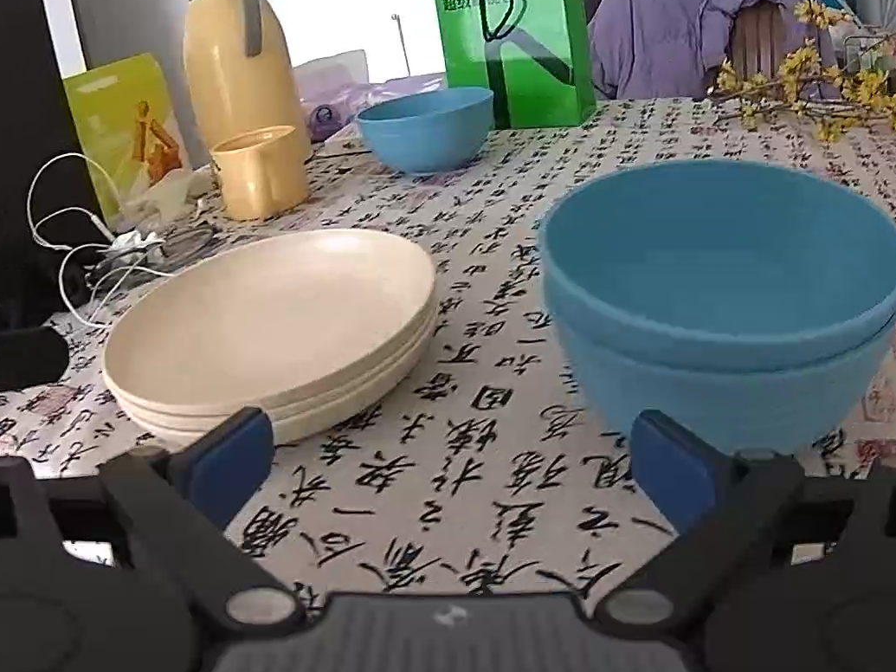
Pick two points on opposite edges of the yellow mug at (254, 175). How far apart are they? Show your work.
Real size ~ 8.7 cm
Opposite edges: (220, 185), (303, 163)
Apparent size = sqrt((303 - 220)**2 + (185 - 163)**2) = 86 px
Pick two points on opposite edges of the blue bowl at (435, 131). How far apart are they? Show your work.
Real size ~ 12.6 cm
Opposite edges: (367, 143), (492, 121)
Apparent size = sqrt((492 - 367)**2 + (143 - 121)**2) = 127 px
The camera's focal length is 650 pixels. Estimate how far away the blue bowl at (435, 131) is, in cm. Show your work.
Distance = focal length * real size / apparent size = 650 * 12.6 / 127 = 64.5 cm
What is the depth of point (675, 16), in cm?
121.7
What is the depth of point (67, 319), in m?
0.474
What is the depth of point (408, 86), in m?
0.859
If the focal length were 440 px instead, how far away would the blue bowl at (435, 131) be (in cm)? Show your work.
Distance = focal length * real size / apparent size = 440 * 12.6 / 127 = 43.7 cm
